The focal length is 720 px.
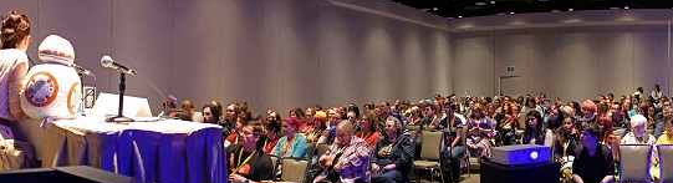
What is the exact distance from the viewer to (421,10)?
23.7 meters

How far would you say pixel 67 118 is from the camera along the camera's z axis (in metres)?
2.55

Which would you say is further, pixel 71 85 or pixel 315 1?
pixel 315 1

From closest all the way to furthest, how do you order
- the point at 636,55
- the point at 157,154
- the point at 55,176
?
the point at 55,176 → the point at 157,154 → the point at 636,55

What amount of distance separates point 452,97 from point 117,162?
1187cm

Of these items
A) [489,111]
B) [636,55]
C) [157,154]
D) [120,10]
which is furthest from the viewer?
[636,55]

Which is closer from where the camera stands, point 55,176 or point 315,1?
point 55,176

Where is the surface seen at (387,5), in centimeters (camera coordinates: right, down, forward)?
(146, -246, 2084)

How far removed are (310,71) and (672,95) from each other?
15000mm

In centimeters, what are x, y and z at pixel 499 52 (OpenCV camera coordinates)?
(594, -141, 2664)

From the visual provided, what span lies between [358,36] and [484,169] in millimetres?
14308

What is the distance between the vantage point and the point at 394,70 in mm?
21377

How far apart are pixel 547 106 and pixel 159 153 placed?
17.1 metres

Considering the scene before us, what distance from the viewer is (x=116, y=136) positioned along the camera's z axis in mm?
2172

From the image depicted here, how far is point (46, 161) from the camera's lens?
243cm

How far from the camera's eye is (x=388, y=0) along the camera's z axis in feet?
68.6

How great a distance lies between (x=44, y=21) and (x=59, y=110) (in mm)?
6907

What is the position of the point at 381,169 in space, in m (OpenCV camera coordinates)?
(0.46, 0.80, 7.41)

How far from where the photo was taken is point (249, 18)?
43.4 feet

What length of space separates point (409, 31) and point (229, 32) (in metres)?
10.9

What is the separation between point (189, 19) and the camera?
37.9ft

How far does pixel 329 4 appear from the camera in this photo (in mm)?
17298

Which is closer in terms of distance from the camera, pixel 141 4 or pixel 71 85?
pixel 71 85
